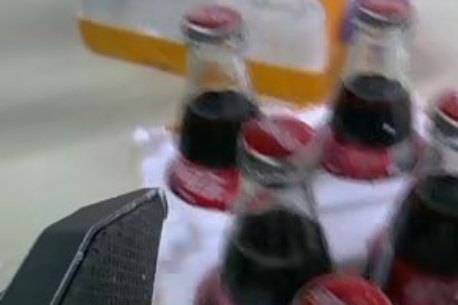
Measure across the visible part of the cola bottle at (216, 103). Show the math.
True size: about 9.7 cm
Endpoints: (206, 208), (226, 7)
Apparent size = sqrt((226 - 206)^2 + (208 - 7)^2) = 202 px
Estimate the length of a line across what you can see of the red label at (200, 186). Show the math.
True size: about 2.0 cm
Endpoints: (196, 206), (205, 167)
Apparent size = sqrt((205 - 196)^2 + (206 - 167)^2) = 40 px
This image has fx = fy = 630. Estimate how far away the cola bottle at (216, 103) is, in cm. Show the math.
Distance from the camera = focal length * true size / apparent size = 630 * 9.7 / 202 = 30.3 cm
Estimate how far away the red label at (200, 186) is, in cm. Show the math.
Distance from the camera = focal length * true size / apparent size = 630 * 2.0 / 40 = 31.5 cm
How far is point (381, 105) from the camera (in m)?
0.320
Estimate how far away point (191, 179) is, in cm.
30.9
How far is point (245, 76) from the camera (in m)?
0.304
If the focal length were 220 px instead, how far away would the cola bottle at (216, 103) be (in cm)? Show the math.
Distance from the camera = focal length * true size / apparent size = 220 * 9.7 / 202 = 10.6 cm
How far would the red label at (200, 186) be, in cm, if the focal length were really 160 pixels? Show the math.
Distance from the camera = focal length * true size / apparent size = 160 * 2.0 / 40 = 8.0 cm
